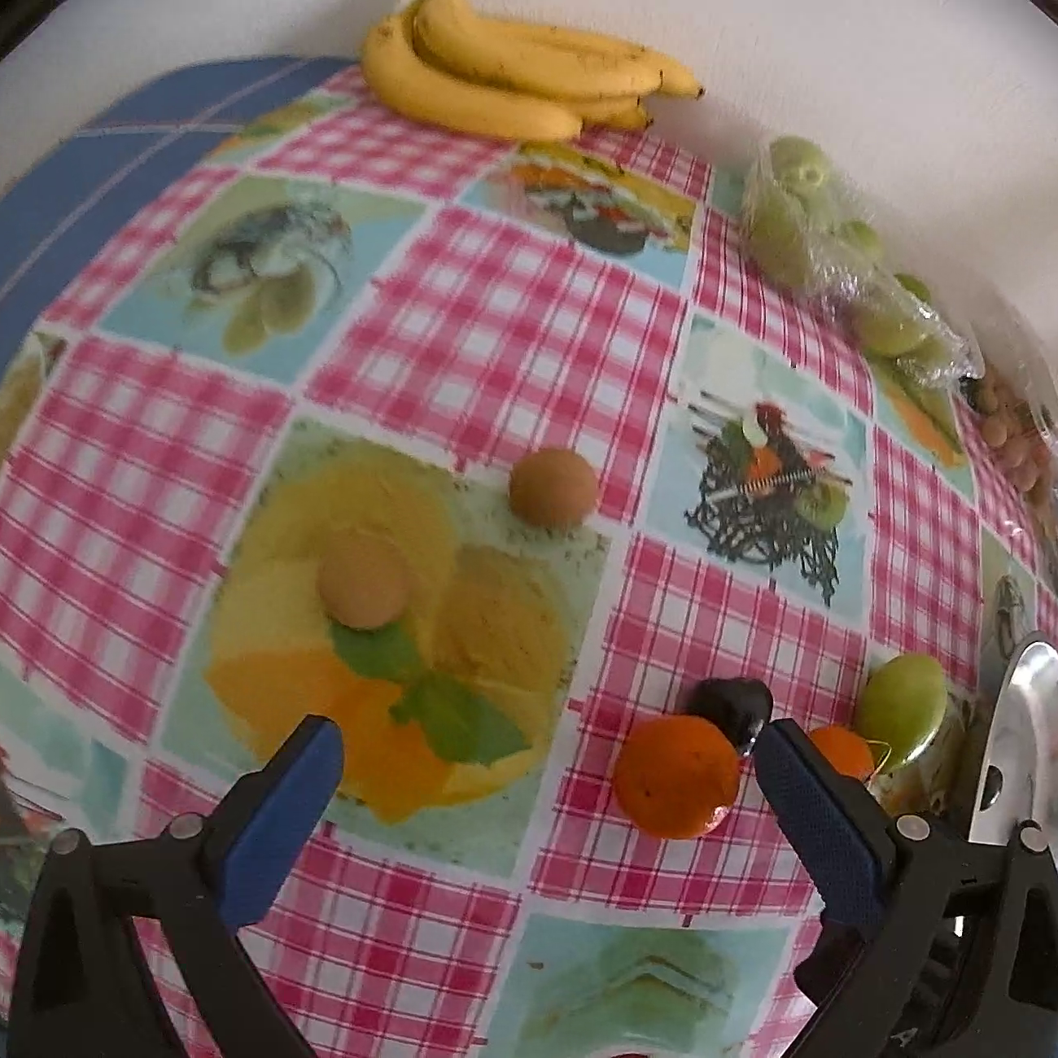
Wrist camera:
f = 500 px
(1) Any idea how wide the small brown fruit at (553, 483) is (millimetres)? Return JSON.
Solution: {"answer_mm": 27}
